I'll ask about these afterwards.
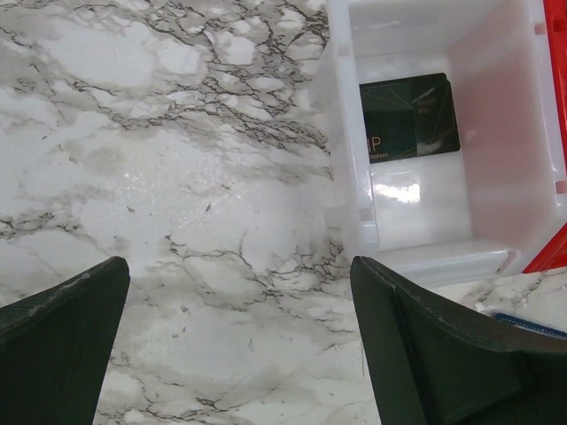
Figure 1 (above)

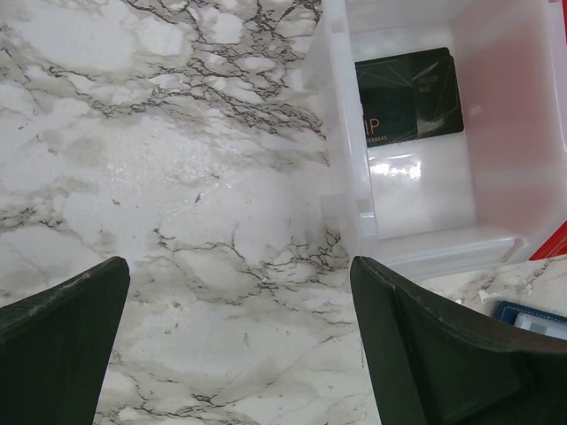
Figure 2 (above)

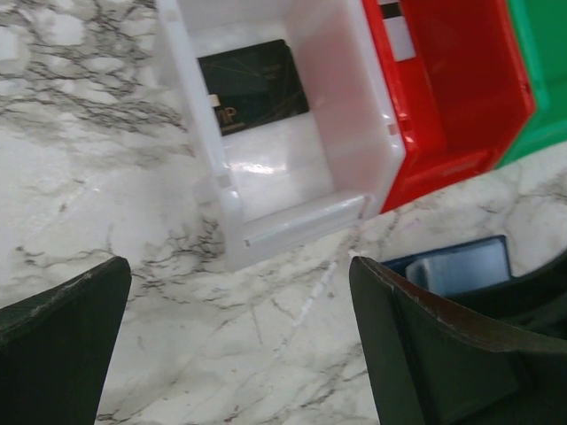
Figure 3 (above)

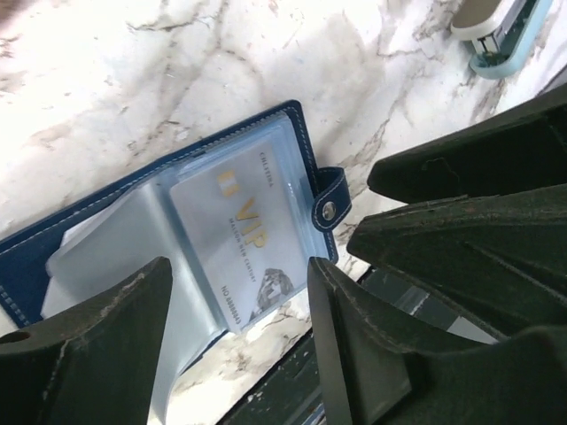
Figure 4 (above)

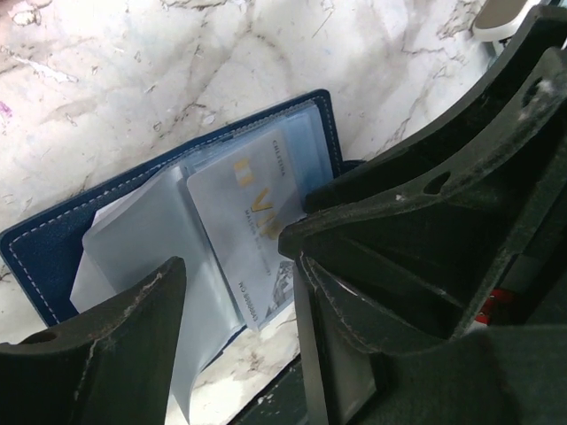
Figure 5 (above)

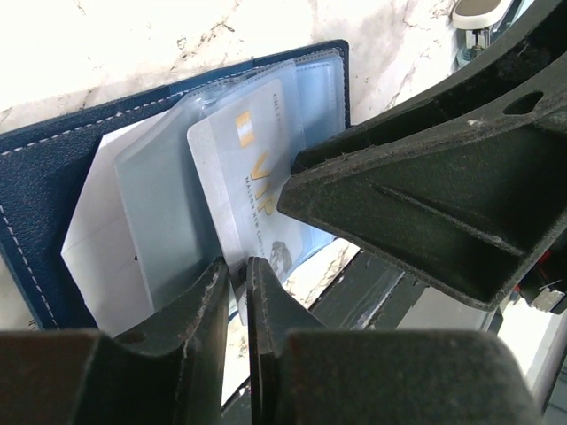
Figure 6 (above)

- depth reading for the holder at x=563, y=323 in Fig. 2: 0.28 meters
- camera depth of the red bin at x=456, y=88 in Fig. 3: 0.33 meters
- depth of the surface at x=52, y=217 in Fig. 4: 0.15 meters
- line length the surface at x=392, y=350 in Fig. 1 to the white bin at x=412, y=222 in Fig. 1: 0.19 meters
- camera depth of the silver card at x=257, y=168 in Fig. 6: 0.15 meters
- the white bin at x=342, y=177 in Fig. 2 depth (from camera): 0.21 meters
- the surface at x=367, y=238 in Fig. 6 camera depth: 0.14 meters
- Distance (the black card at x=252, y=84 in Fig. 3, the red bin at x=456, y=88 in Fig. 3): 0.17 meters
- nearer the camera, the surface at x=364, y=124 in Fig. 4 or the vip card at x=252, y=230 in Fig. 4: the vip card at x=252, y=230 in Fig. 4
